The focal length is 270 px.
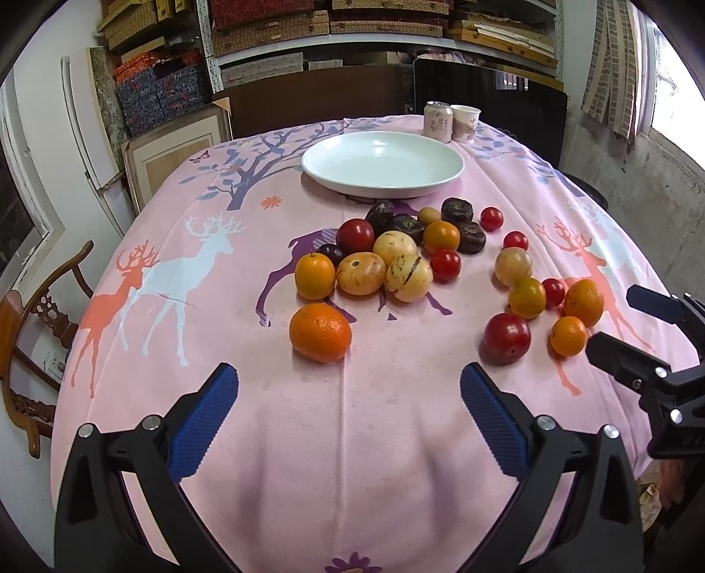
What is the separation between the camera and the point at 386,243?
24.6cm

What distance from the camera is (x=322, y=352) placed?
7.28 inches

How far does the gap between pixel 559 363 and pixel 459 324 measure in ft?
0.34

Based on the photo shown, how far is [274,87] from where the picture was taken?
3.087 feet

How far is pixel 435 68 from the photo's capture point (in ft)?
6.83

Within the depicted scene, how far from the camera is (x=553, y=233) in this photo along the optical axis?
0.29 meters

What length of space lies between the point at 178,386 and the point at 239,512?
0.378 ft

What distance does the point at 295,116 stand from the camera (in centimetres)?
104.5

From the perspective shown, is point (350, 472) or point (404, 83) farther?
point (404, 83)

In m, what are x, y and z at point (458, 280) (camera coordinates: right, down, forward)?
(0.107, -0.010, 0.251)

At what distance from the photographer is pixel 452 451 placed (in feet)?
0.49

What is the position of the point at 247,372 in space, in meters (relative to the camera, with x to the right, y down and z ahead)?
(-0.080, 0.065, 0.200)

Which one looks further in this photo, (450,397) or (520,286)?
(520,286)

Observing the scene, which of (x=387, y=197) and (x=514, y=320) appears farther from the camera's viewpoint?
(x=387, y=197)

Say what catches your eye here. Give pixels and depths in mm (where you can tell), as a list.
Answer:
- paper cup (465,123): 477 mm
- dark panel (498,97)
- pink deer-print tablecloth (352,440): 162 mm
- drink can (438,121): 471 mm
- wooden chair (9,323)
- empty white plate (383,164): 423 mm

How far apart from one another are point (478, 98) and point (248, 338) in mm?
2929

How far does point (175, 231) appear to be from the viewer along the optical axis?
1.102 ft

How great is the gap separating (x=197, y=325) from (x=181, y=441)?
0.640 ft
